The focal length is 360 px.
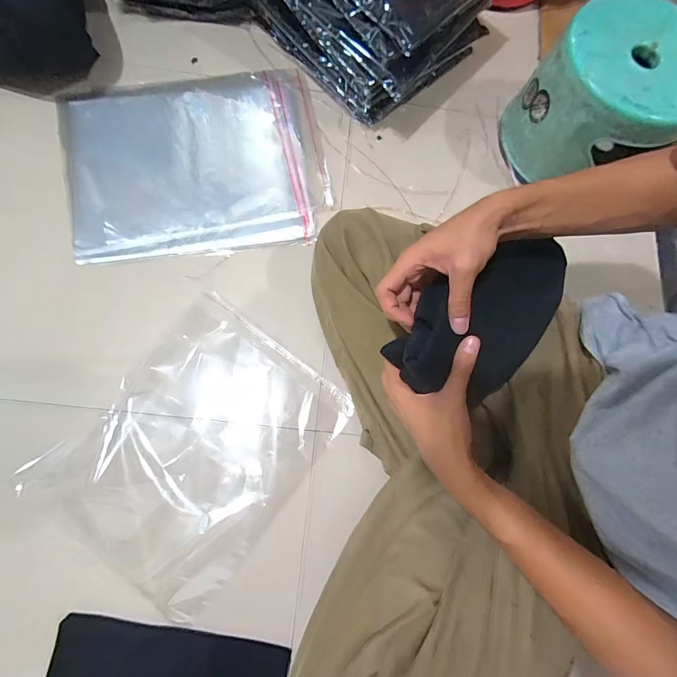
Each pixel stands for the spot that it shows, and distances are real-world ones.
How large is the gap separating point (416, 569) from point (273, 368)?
313 millimetres

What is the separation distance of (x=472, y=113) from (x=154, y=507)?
83.1cm

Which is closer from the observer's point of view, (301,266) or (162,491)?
(162,491)

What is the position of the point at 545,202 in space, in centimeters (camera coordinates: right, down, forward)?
(19.9, -13.1, 34.5)

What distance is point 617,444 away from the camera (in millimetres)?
333

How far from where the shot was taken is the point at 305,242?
58.8 centimetres

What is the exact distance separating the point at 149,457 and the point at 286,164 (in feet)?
1.680

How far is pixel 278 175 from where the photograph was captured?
612 millimetres

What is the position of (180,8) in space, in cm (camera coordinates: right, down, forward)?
(-29.1, -60.7, 66.0)

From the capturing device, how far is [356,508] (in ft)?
1.633

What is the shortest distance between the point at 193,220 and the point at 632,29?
70.4 centimetres

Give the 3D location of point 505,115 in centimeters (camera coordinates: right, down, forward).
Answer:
(29.8, -39.8, 63.9)

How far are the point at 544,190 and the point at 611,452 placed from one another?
0.832 feet

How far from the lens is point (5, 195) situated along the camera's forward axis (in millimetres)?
595

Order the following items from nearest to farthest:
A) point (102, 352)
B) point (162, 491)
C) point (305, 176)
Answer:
1. point (162, 491)
2. point (102, 352)
3. point (305, 176)

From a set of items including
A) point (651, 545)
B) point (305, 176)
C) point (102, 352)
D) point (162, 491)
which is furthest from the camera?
point (305, 176)

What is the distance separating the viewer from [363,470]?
20.25 inches

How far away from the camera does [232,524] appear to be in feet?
1.586

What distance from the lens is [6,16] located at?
554 millimetres

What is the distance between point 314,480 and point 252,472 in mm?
88

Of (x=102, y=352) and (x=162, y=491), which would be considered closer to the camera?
(x=162, y=491)

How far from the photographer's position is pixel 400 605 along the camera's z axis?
0.329 m
